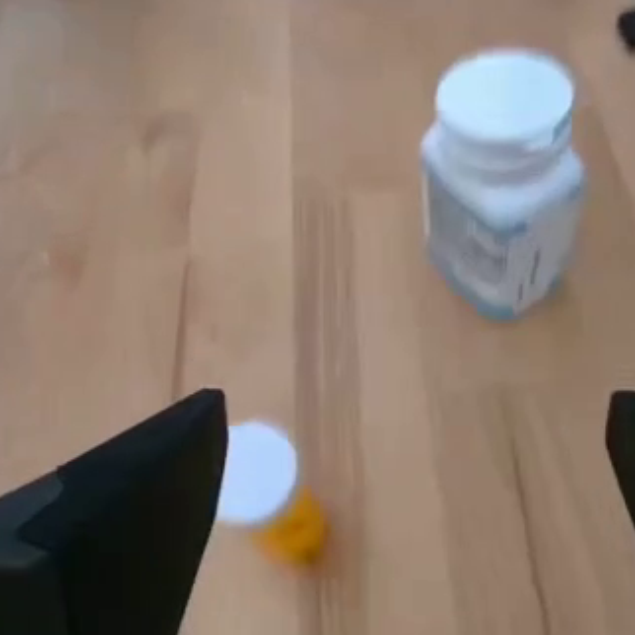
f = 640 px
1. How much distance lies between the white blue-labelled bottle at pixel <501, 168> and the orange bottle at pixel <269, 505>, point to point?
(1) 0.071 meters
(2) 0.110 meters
2
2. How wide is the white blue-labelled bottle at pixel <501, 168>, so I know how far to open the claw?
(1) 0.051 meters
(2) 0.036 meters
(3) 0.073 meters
1
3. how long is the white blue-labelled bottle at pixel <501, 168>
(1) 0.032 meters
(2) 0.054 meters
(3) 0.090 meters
3
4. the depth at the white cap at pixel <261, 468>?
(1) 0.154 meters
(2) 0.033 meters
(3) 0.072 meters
1
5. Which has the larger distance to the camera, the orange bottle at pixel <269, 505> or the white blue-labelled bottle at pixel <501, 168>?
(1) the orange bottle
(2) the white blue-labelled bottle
2
